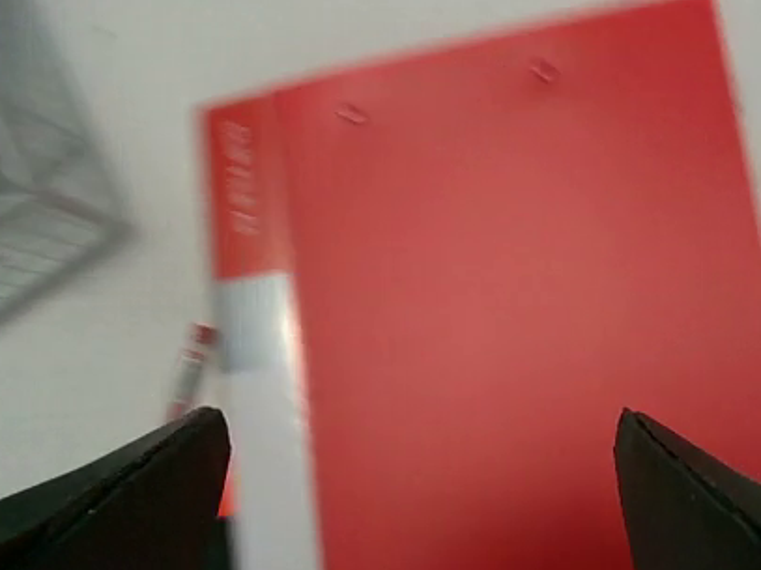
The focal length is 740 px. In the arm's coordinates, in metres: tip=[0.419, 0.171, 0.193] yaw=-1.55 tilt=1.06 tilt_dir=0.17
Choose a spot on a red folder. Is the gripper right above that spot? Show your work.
Red folder: pixel (511, 223)
Spot straight below the gripper: (538, 445)
Gap right in the picture ≈ -0.009 m
Gap up in the picture ≈ 0.094 m
Picture right, in the arm's axes = (cos(yaw), sin(yaw)) = (cos(-1.55), sin(-1.55)) = (0.021, -1.000)
Picture up, in the arm's axes = (-sin(yaw), cos(yaw)) = (1.000, 0.021)
Move = gap right × picture right + gap up × picture up = -0.009 × (0.021, -1.000) + 0.094 × (1.000, 0.021) = (0.094, 0.011) m
Target = tip + move = (0.419, 0.171) + (0.094, 0.011) = (0.513, 0.182) m
Length of the move = √(0.094² + 0.011²) = 0.095 m
Lined up (within 0.02 m)? 0.095 ≥ 0.02, so no
